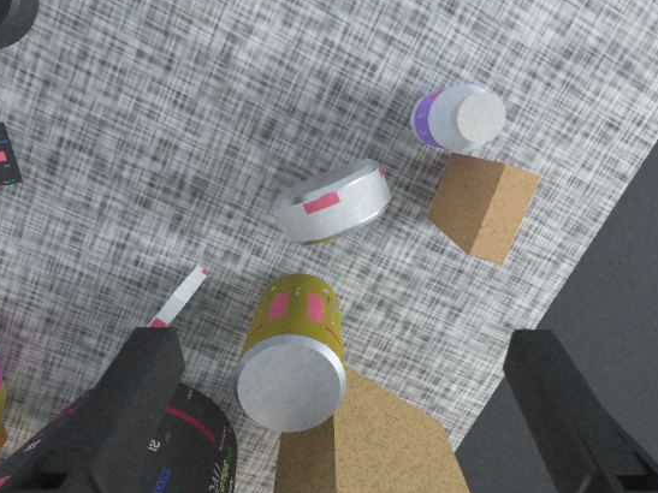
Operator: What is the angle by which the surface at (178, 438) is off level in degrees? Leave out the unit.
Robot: 83
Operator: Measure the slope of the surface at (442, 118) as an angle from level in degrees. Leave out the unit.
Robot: 63
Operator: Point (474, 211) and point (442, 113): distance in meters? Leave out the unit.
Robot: 0.068
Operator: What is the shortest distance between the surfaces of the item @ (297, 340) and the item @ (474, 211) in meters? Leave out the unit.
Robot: 0.107
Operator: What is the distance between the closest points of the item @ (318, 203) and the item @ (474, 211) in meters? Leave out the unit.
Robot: 0.048
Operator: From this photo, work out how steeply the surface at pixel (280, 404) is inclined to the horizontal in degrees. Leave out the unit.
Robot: 0
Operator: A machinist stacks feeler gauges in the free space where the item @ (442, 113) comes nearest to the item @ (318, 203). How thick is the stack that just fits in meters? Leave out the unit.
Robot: 0.041
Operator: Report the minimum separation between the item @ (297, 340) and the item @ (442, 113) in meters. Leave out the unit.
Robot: 0.149
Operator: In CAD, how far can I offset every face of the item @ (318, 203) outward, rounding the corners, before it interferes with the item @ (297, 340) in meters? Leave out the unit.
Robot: 0.043
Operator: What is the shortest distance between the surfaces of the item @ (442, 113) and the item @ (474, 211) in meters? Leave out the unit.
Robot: 0.008
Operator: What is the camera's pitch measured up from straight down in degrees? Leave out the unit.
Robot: 18
